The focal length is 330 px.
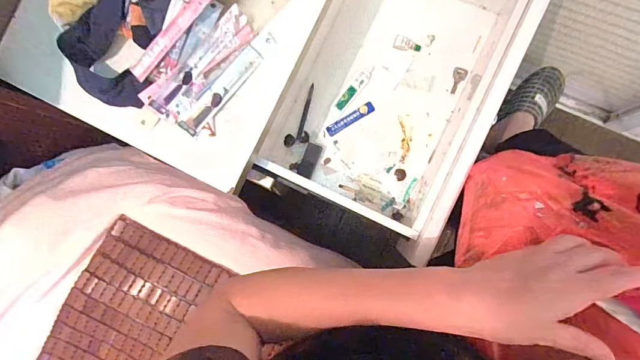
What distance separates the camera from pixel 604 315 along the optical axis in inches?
12.00

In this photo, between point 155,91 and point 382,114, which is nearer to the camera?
point 155,91

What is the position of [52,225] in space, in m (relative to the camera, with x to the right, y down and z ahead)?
(-0.419, 0.071, 0.523)

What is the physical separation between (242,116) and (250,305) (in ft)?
0.846

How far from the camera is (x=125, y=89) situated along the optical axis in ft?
1.575

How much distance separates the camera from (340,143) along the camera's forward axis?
0.633m

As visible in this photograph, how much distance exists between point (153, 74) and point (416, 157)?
44.7cm

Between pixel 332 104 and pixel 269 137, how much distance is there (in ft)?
0.448

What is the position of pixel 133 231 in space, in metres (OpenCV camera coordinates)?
(-0.308, 0.086, 0.551)

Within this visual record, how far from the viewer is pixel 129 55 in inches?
19.84

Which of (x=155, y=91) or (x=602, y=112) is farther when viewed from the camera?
(x=602, y=112)

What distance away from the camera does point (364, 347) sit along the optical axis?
0.330 metres

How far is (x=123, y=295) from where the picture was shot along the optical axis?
522 mm

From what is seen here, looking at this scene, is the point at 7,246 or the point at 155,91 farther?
the point at 7,246

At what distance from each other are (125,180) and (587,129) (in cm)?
134.1

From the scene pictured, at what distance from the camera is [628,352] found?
0.287m

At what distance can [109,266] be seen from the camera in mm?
533

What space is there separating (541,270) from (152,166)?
0.642m

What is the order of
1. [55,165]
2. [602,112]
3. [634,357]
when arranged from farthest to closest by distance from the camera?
1. [602,112]
2. [55,165]
3. [634,357]

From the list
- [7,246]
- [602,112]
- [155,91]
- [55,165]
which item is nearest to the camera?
[155,91]

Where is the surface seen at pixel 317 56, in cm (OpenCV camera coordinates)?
(-0.5, -23.7, 64.0)

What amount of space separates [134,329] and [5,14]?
53.9 centimetres

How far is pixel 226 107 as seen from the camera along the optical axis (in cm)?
46.5
